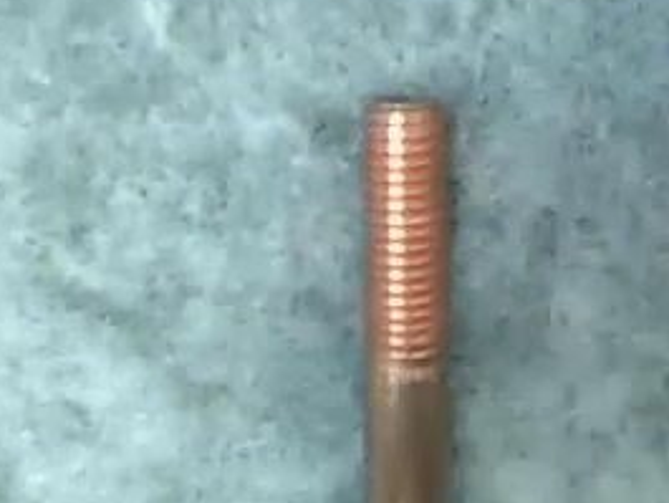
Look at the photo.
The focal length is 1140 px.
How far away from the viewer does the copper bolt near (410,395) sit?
12.8 cm.
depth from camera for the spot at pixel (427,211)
12.2 cm.
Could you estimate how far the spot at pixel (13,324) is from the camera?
12.9 cm.
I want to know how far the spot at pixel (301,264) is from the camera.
12.9 cm.
